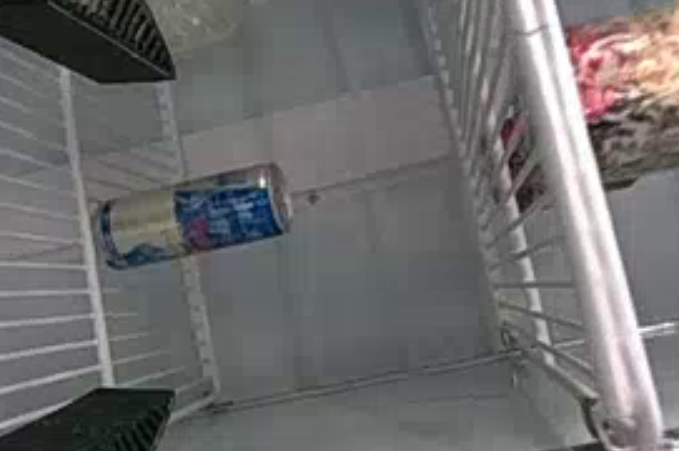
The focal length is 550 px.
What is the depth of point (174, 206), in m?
0.374
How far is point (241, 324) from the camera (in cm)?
54.5
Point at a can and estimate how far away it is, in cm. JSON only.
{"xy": [221, 211], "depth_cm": 36.8}
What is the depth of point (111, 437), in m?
0.136
